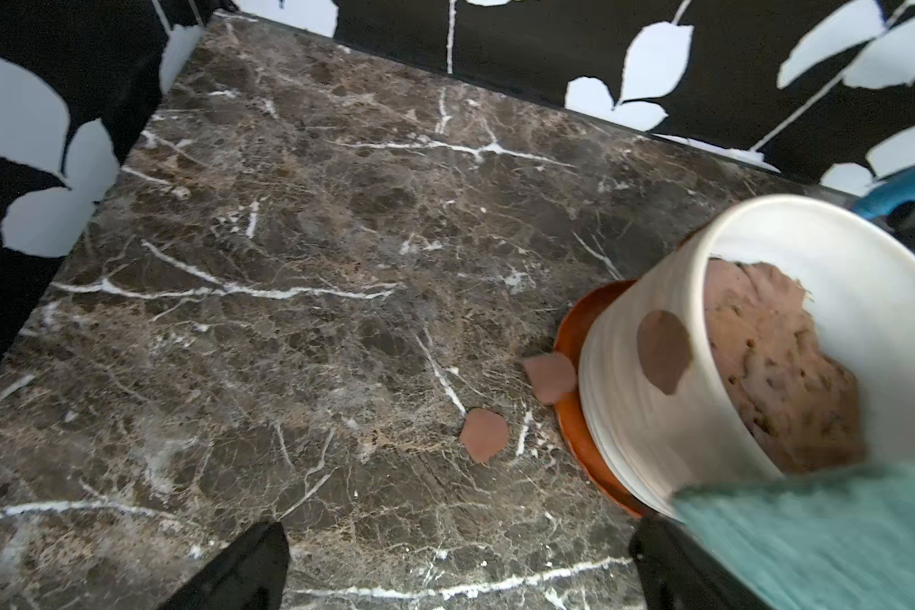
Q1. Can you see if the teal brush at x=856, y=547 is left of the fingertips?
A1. no

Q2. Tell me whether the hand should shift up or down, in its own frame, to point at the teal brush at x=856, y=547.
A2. Down.

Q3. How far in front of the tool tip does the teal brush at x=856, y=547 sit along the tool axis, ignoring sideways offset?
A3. 1.7 centimeters forward.

